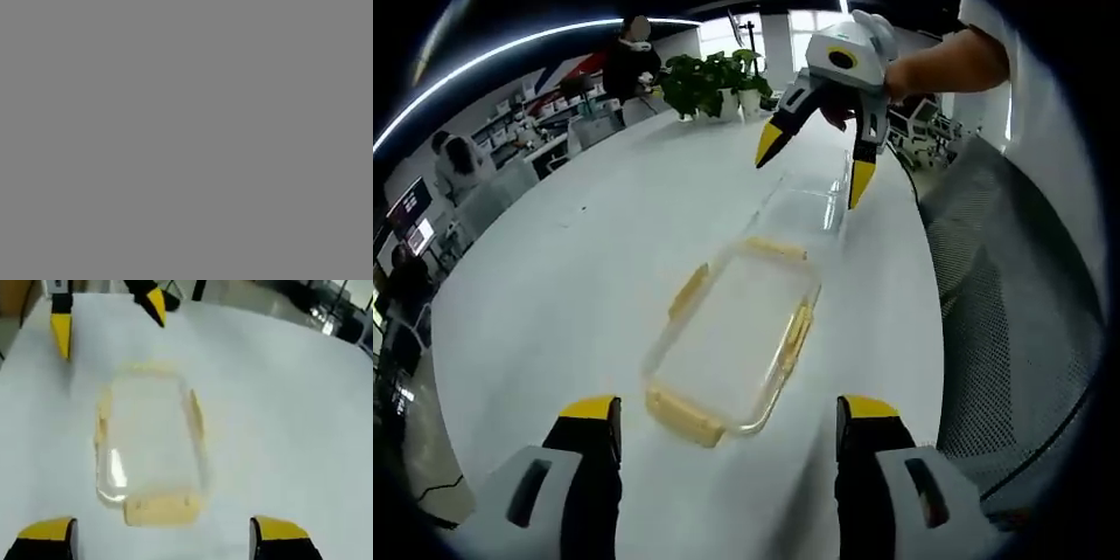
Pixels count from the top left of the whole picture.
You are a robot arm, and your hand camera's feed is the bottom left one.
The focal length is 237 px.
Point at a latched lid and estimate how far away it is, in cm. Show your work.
Position in the image: (149, 437)
Edges: (95, 447), (204, 444)
Apparent span = sqrt((204 - 95)^2 + (447 - 444)^2) = 109 px
Real span ≈ 11.6 cm
Distance = focal length * real span / apparent span = 237 * 11.6 / 109 = 25.2 cm
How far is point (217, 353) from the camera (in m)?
0.39
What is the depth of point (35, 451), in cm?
20.6
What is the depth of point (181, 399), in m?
0.29
